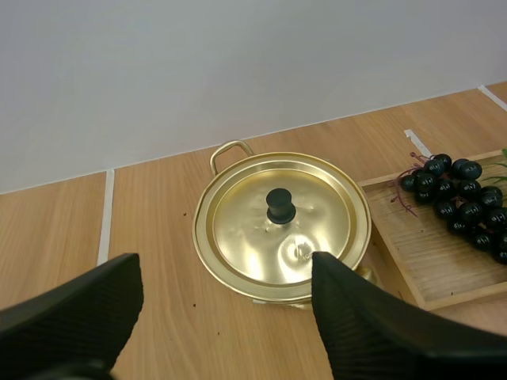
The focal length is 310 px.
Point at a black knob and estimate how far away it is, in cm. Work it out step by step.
Location: (279, 199)
Edge pixels: (280, 188), (280, 223)
Size in pixels = 223 - 188 = 35 px
True size ≈ 3.3 cm
Distance = focal length · true size / size in pixels = 310 · 3.3 / 35 = 29.2 cm
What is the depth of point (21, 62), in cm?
32.9
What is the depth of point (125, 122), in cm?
41.5
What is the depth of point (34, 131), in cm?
39.4
